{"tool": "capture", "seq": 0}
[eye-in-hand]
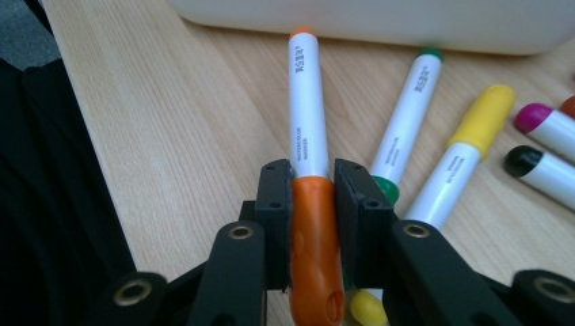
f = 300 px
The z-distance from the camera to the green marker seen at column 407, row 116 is 144 mm.
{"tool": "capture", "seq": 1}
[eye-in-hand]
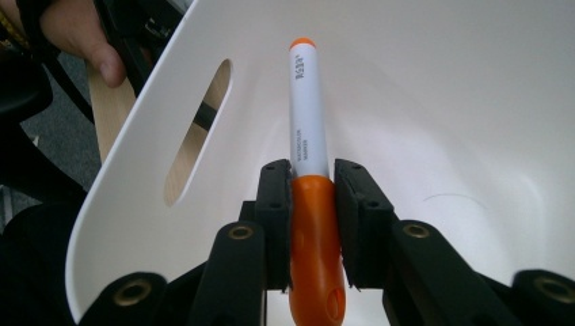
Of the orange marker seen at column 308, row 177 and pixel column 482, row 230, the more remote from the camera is pixel column 482, row 230.
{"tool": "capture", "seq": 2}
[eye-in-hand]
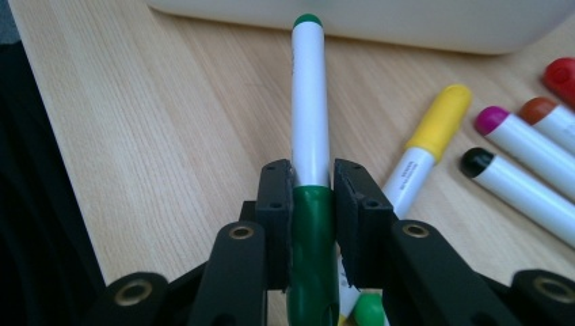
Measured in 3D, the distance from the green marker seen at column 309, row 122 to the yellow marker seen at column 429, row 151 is 60 mm.
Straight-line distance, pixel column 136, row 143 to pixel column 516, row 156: 195 mm.
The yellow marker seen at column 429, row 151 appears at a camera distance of 135 mm.
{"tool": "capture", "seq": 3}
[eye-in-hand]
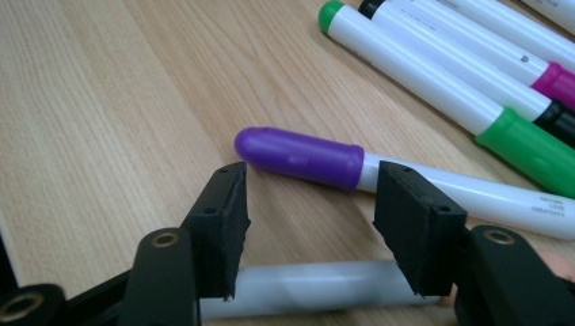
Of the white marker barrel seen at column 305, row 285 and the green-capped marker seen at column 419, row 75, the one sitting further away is the green-capped marker.
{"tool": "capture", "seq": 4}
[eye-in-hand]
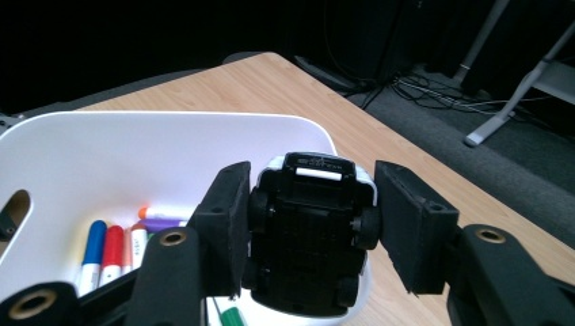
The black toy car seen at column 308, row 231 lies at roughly 93 mm from the camera.
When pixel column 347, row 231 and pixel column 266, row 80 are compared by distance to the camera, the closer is pixel column 347, row 231.
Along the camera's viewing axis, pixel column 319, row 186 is 93 mm out.
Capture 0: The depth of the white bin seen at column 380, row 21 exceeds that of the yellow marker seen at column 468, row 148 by 22 mm.
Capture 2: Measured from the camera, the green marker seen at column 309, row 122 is 117 mm away.
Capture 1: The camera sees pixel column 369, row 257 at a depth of 76 mm.
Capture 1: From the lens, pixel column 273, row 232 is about 74 mm away.
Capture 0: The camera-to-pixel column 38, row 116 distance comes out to 227 mm.
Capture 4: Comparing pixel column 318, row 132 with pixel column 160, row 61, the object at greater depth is pixel column 160, row 61.
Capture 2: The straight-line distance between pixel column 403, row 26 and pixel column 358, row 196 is 116 mm.
